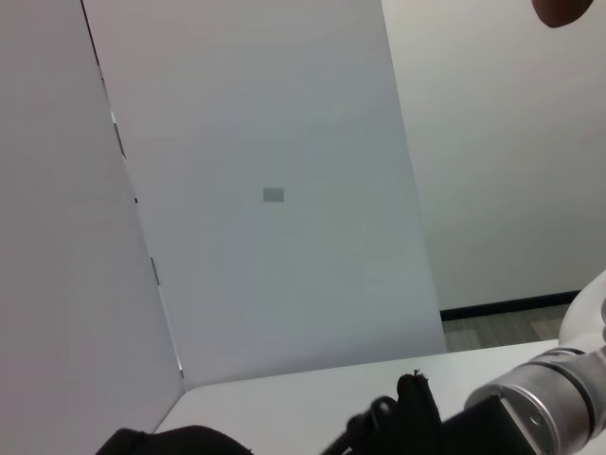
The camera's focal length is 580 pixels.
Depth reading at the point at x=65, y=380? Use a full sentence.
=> The z-distance from the camera to the point at x=65, y=380 is 62.4 centimeters.
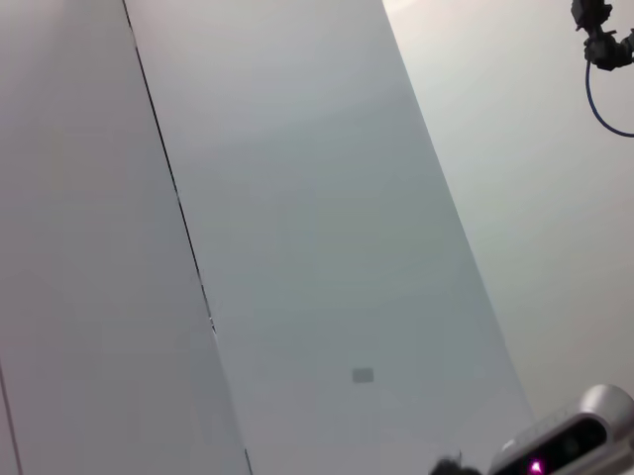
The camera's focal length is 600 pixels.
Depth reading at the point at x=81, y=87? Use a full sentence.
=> The z-distance from the camera to the point at x=81, y=87 is 82.0 centimeters.
